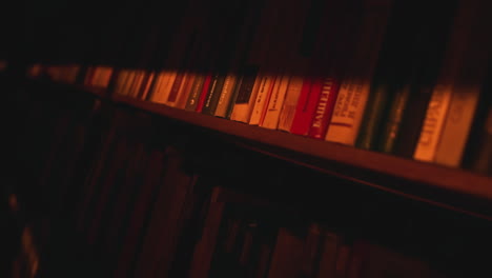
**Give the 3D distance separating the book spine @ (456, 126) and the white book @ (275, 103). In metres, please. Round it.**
0.34 metres

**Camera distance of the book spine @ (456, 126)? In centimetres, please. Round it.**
49 centimetres

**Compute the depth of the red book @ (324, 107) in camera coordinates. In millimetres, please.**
625 millimetres

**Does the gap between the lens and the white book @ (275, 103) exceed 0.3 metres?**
Yep

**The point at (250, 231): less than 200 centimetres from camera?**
Yep

